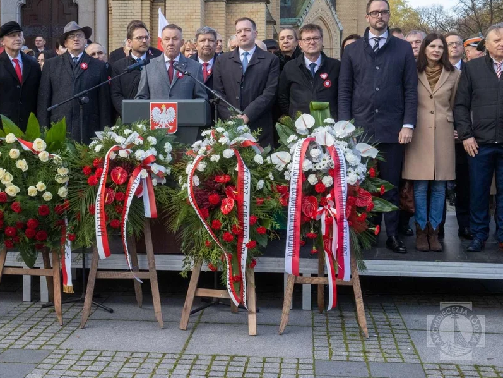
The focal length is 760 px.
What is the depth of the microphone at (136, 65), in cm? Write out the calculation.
Edges: (123, 70), (150, 61)
Actual span across the view ≈ 23.9 cm
Span in the image = √((150 - 123)² + (70 - 61)²) = 28 px
Distance = focal length × actual span / span in the image = 760 × 23.9 / 28 = 648.7 cm
